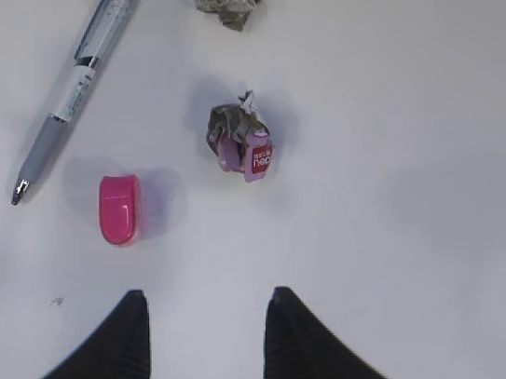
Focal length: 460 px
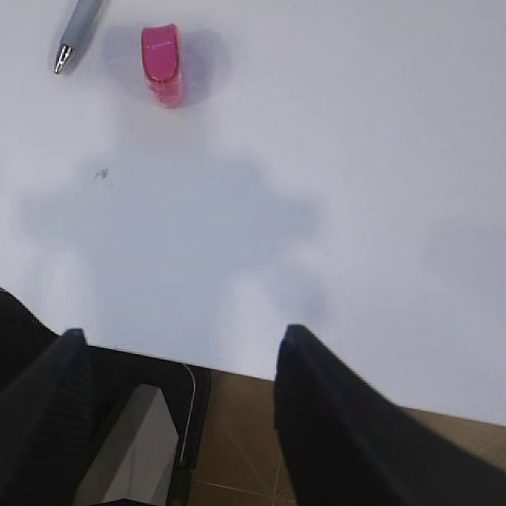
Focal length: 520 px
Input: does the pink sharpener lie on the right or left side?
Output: left
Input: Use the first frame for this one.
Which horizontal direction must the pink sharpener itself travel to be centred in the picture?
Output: right
